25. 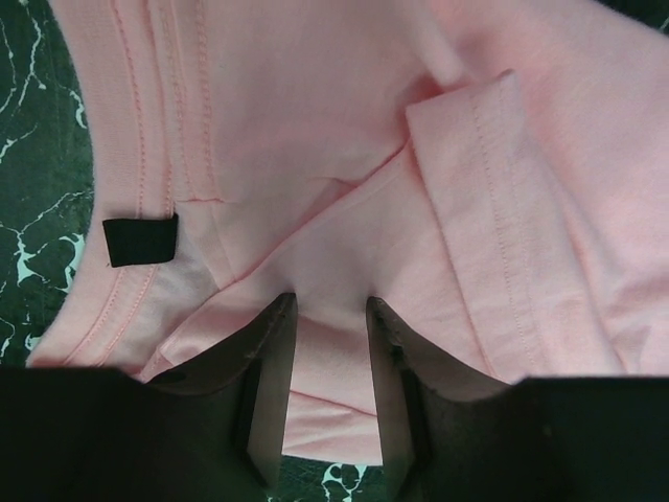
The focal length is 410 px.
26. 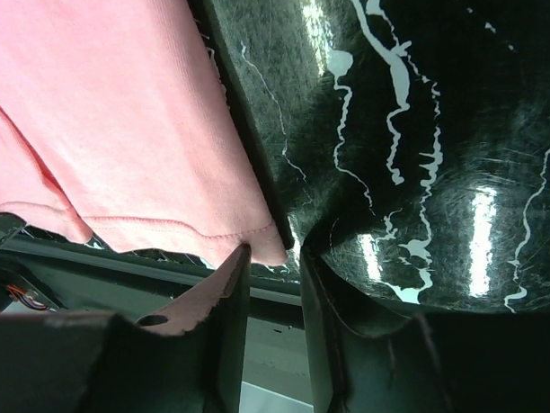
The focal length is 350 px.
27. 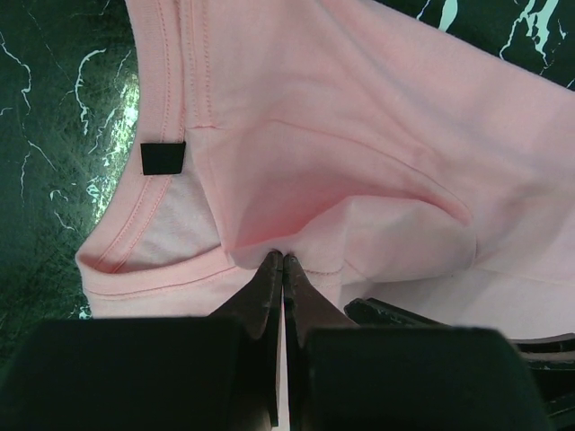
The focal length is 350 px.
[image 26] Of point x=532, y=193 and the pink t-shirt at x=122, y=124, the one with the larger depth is the pink t-shirt at x=122, y=124.
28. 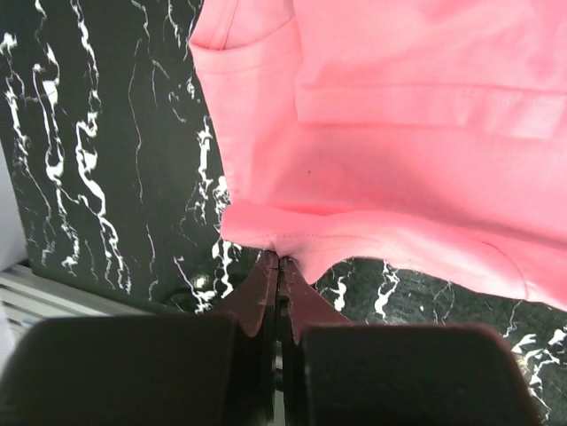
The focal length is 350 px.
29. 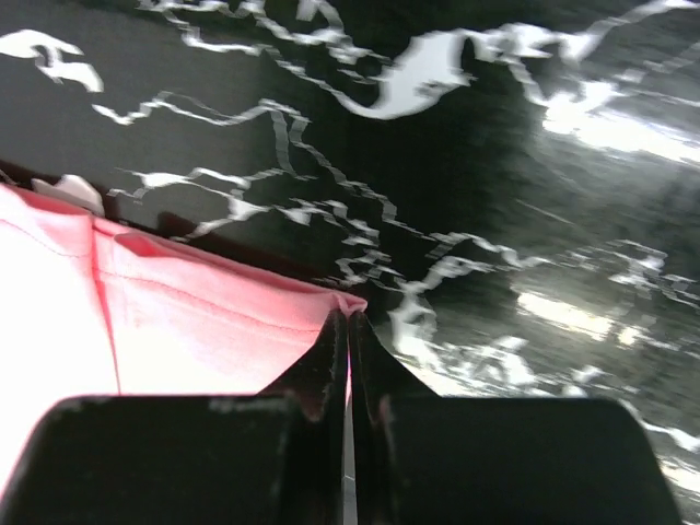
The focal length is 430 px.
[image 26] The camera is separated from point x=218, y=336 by 74mm.
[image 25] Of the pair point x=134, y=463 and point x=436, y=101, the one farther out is point x=436, y=101.
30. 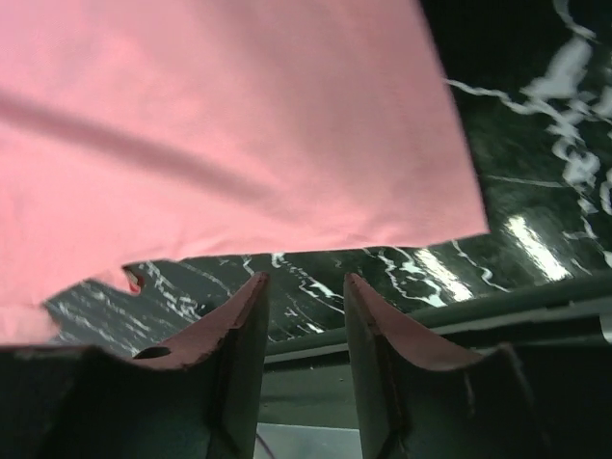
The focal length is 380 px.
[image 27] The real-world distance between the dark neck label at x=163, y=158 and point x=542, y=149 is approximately 222mm.
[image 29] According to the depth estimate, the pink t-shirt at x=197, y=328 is 166mm from the camera.
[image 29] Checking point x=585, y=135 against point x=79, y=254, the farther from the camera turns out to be point x=79, y=254.
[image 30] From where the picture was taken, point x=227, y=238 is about 236mm away.
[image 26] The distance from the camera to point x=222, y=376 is 79mm.
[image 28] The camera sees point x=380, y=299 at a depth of 276mm.
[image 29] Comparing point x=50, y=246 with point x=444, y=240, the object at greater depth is point x=50, y=246.
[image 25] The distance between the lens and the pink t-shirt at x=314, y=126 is 118mm.
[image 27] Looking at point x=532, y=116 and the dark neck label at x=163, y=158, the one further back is point x=532, y=116.
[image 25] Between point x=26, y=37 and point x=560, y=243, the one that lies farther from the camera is point x=560, y=243.
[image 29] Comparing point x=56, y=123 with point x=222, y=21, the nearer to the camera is point x=222, y=21.
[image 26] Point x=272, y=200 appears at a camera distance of 136mm.
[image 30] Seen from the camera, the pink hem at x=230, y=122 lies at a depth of 171mm.
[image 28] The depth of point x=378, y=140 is 215mm.
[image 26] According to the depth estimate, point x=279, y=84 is 100mm from the camera.
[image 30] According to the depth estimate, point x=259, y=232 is 220mm from the camera.
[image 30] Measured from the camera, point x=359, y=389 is 109mm away.
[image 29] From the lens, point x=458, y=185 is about 122mm away.
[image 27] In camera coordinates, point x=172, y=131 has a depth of 172mm.
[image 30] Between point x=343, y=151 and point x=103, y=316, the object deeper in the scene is point x=103, y=316.
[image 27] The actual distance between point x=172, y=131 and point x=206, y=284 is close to 90mm.
